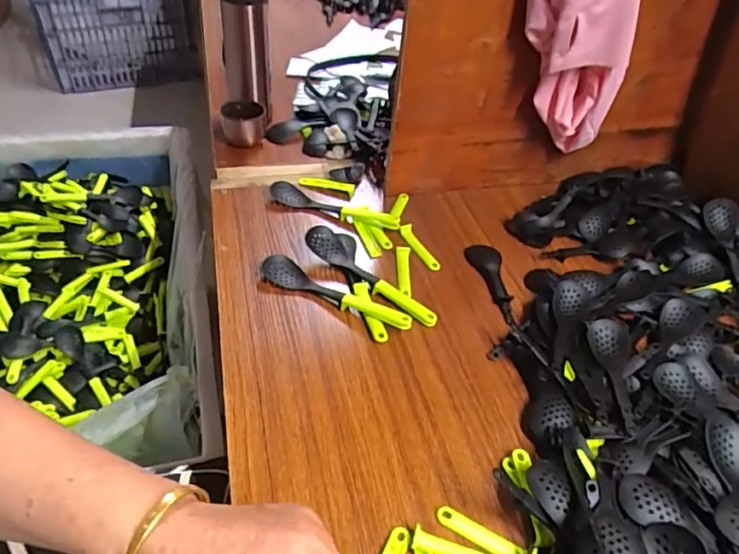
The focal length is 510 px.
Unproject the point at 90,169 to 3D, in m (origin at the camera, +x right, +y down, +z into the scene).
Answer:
(-0.618, -0.239, 1.137)

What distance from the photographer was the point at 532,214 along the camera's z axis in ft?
2.296

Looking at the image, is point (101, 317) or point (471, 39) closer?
point (471, 39)

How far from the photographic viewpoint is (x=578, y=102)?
0.648m

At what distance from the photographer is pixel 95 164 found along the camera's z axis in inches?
45.18

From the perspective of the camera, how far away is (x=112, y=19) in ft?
7.059

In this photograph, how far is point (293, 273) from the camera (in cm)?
56.9

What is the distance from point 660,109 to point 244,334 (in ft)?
2.241

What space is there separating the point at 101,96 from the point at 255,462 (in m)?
2.442

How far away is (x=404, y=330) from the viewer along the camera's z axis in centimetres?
52.3

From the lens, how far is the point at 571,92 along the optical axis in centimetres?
63.8

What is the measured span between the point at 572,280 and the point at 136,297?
762mm

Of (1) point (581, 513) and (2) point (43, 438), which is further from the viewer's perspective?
(1) point (581, 513)

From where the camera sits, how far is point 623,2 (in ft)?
1.837

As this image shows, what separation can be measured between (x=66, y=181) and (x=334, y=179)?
0.659 meters

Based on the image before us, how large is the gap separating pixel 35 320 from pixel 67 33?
1.844m

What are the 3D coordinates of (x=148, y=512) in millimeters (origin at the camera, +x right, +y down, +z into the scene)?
(-117, 124, 270)

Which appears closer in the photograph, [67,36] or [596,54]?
[596,54]

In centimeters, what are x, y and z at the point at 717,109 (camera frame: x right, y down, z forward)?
(51.9, -25.0, 76.5)

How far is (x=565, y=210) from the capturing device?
0.699 meters

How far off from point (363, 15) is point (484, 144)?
0.803m

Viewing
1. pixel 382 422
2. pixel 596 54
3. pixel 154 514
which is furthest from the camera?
pixel 596 54

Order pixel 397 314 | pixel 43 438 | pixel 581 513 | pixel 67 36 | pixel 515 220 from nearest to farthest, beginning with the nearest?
pixel 43 438, pixel 581 513, pixel 397 314, pixel 515 220, pixel 67 36
